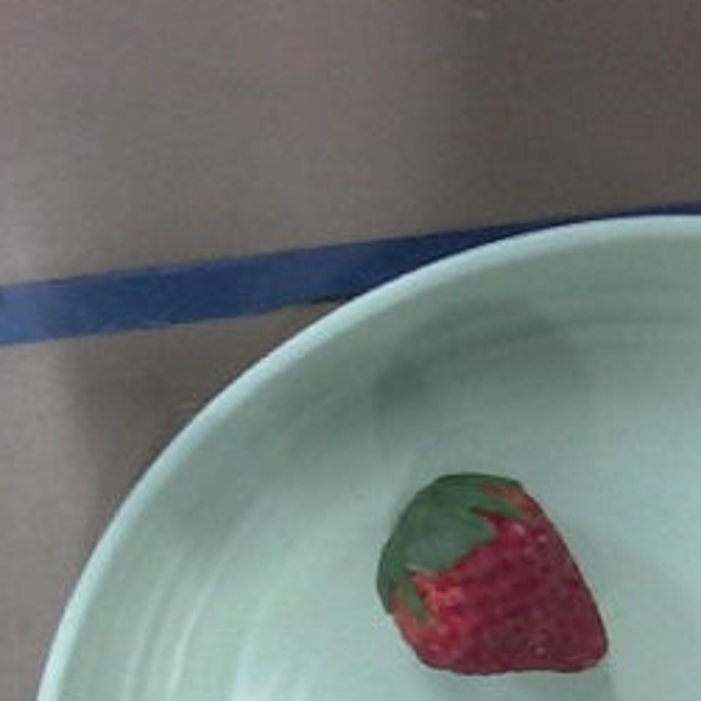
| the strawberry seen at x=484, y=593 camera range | 7.8 inches. |
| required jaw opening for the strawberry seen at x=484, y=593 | 1.1 inches. |
